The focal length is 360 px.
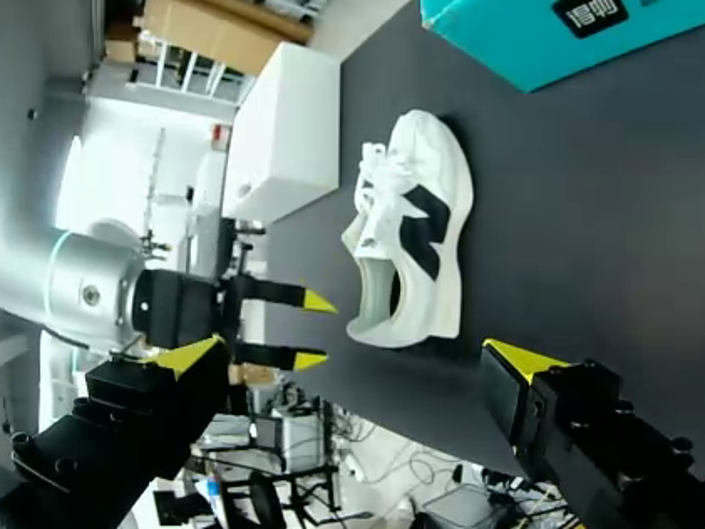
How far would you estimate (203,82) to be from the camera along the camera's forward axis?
4427mm

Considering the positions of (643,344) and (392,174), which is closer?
(643,344)

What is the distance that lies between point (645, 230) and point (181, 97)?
17.854 ft

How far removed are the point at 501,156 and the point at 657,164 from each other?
0.18 metres

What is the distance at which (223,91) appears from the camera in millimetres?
4648

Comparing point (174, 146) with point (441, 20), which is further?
point (174, 146)

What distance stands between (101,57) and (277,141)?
537.4 cm

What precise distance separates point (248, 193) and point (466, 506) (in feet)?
3.74

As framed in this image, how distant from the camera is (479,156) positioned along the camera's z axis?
0.38 meters

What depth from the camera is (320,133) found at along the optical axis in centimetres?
64.4

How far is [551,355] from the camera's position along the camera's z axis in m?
0.29

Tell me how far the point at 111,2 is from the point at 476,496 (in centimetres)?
604.6

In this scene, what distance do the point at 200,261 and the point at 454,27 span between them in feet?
7.24

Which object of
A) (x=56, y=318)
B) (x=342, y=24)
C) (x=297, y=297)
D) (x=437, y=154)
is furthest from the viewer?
(x=342, y=24)

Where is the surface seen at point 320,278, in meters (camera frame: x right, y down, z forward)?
(-0.062, 0.028, 0.697)

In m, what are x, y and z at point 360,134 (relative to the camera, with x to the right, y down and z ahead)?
(0.015, -0.232, 0.606)

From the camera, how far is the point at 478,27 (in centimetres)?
22.7

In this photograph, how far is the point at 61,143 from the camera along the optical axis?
134.61 inches

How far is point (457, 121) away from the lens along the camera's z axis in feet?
1.35

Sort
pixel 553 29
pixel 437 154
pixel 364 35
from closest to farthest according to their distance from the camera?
pixel 553 29
pixel 437 154
pixel 364 35

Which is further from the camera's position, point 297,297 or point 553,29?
point 297,297

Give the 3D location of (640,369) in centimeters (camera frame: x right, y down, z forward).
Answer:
(23.9, 9.8, 21.5)

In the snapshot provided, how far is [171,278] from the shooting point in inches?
10.99
